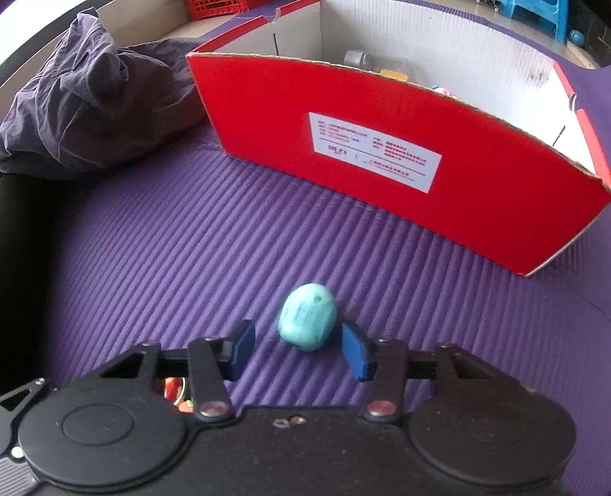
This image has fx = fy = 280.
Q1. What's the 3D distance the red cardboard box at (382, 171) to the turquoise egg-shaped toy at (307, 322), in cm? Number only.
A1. 10.1

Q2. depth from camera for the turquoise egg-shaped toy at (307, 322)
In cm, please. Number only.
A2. 15.1

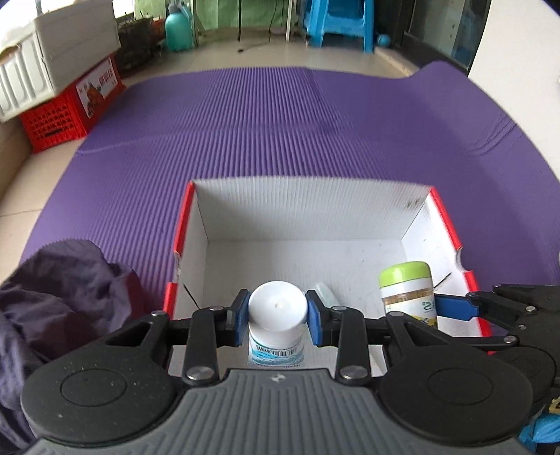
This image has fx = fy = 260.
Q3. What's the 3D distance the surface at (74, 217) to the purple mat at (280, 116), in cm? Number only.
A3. 46.6

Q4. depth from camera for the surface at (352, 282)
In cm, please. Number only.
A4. 31.1

